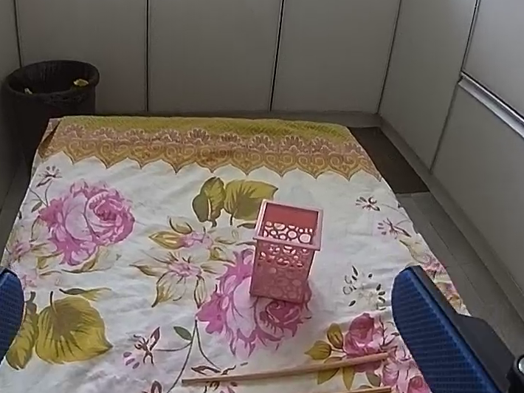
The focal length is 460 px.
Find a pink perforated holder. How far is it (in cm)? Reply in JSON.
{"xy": [277, 271], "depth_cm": 52.8}
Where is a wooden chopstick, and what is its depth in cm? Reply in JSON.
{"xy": [376, 358], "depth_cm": 46.6}
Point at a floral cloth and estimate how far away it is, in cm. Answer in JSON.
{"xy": [134, 258], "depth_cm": 60.0}
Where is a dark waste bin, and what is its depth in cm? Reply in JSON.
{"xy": [60, 77], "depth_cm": 126.7}
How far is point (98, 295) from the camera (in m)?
0.535
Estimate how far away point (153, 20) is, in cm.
129.9
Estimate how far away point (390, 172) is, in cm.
138.7
